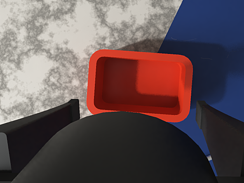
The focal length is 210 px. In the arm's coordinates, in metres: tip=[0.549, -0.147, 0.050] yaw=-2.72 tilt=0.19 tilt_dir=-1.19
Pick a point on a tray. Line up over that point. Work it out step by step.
Tray: pixel (140, 83)
Going straight down, the gripper lands at: (141, 93)
Error right in the picture ≈ -0.002 m
Error up in the picture ≈ 0.013 m
Picture right, in the arm's axes = (cos(yaw), sin(yaw)) = (cos(-2.72), sin(-2.72)) = (-0.912, -0.409)
Picture up, in the arm's axes = (-sin(yaw), cos(yaw)) = (0.409, -0.912)
Move = error right × picture right + error up × picture up = -0.002 × (-0.912, -0.409) + 0.013 × (0.409, -0.912) = (0.007, -0.011) m
Target = tip + move = (0.549, -0.147) + (0.007, -0.011) = (0.556, -0.158) m
Length of the move = √(0.007² + (-0.011)²) = 0.013 m
Already lined up (within 0.02 m)? 0.013 < 0.02, so yes
